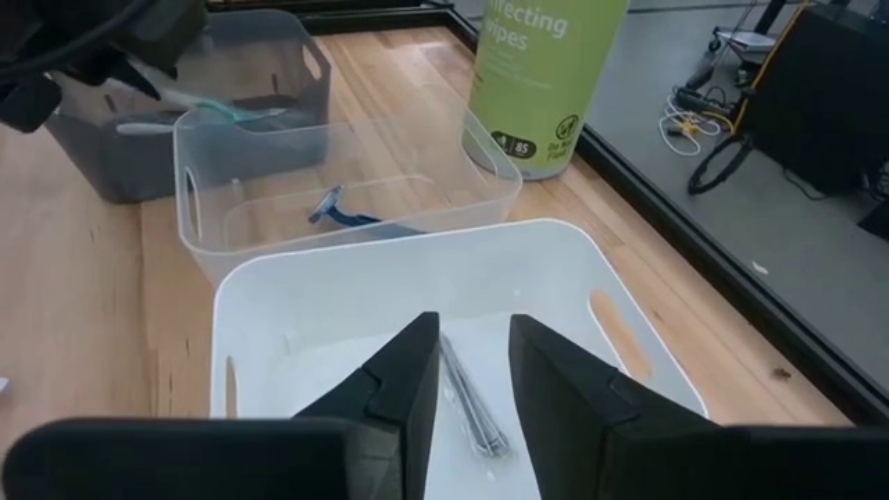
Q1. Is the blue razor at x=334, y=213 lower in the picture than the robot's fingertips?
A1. No

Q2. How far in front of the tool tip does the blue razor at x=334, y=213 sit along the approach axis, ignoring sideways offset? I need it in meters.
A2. 0.232 m

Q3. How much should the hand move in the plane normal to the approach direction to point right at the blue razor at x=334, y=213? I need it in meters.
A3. Left 0.092 m, down 0.035 m

